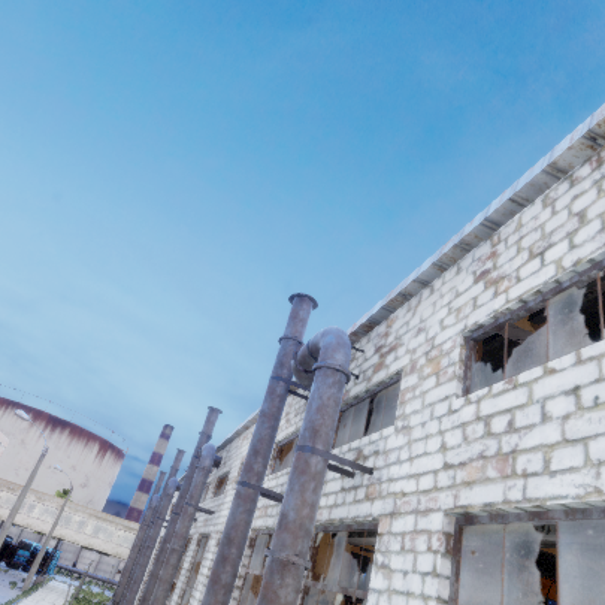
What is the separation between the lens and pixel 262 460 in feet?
37.6

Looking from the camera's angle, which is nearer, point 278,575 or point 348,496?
point 278,575

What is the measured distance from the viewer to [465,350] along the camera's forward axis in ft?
23.2

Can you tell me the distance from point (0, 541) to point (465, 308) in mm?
26149

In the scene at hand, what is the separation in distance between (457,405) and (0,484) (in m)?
56.1

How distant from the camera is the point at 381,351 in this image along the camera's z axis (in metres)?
9.70

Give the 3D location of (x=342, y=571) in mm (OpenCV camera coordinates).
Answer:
(831, 5728, 10082)

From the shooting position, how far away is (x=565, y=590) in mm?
20491

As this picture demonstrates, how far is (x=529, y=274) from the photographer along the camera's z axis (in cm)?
624

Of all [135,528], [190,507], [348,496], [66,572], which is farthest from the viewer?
[66,572]

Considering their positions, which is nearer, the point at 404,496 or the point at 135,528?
the point at 404,496

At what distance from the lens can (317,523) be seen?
922 cm

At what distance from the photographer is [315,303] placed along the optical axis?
14.1 meters

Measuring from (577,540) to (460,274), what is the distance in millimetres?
4044

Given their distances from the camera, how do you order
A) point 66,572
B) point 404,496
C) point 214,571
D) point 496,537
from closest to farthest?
point 496,537 → point 404,496 → point 214,571 → point 66,572

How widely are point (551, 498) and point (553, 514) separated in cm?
22

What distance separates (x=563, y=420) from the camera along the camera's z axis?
15.6ft

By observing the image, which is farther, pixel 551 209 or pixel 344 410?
pixel 344 410

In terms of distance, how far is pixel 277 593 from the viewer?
22.1 ft

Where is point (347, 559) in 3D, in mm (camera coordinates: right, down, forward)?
(938, 5546, 10225)

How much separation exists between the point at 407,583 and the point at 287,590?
185cm

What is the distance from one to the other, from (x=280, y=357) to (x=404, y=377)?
5.19m

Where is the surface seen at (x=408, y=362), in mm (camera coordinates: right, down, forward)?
(1814, 1057, 8392)
